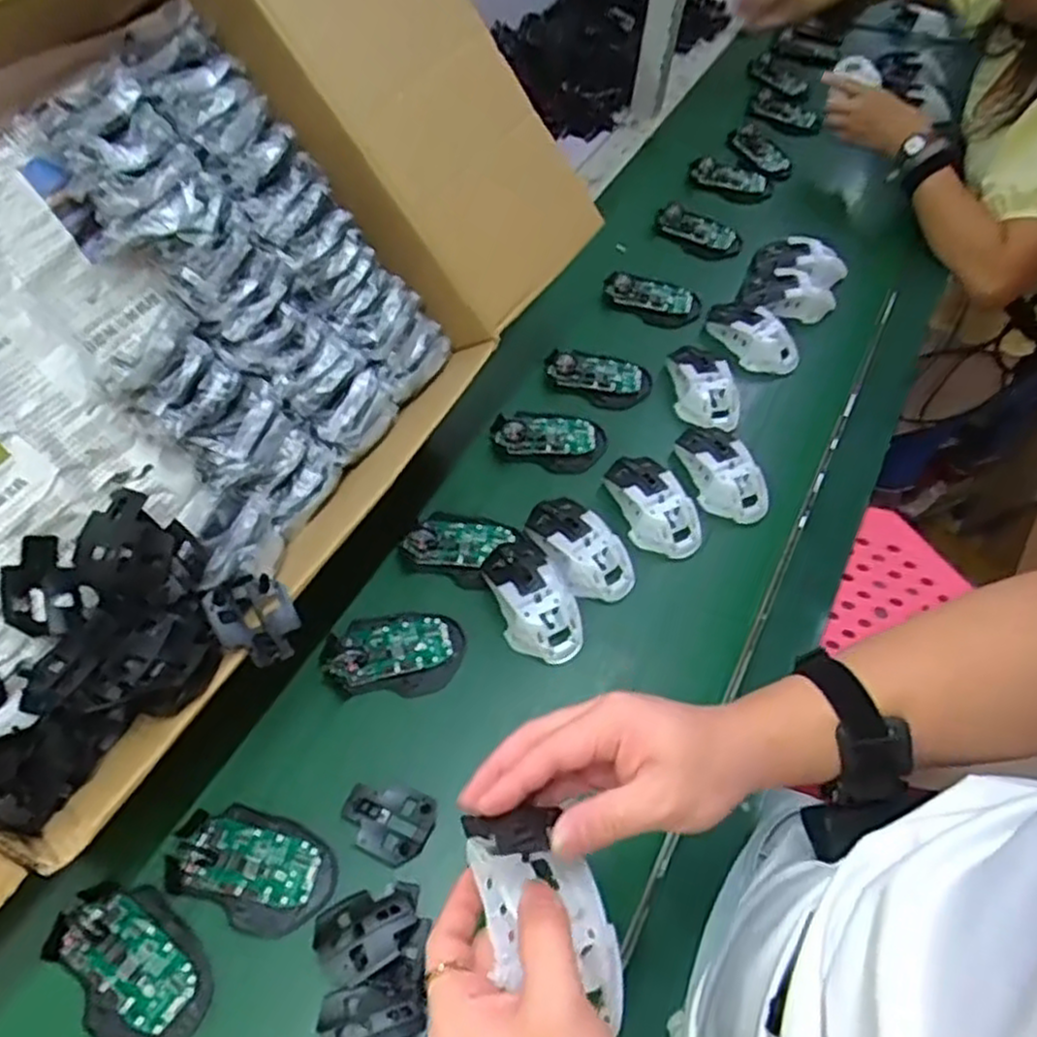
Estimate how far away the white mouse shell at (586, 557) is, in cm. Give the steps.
Endpoints: (543, 501), (621, 600)
True size ≈ 11.5 cm
Size in pixels = √((621 - 543)² + (600 - 501)²) = 126 px
Focal length ≈ 750 px
Distance from the camera = focal length × true size / size in pixels = 750 × 11.5 / 126 = 68.5 cm
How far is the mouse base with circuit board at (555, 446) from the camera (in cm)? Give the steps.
Endpoints: (490, 432), (605, 448)
True size ≈ 11.9 cm
Size in pixels = √((605 - 490)² + (448 - 432)²) = 116 px
Distance from the camera = focal length × true size / size in pixels = 750 × 11.9 / 116 = 76.9 cm
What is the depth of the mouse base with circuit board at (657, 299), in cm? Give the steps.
Endpoints: (603, 287), (700, 314)
True size ≈ 11.9 cm
Size in pixels = √((700 - 603)² + (314 - 287)²) = 101 px
Distance from the camera = focal length × true size / size in pixels = 750 × 11.9 / 101 = 88.4 cm
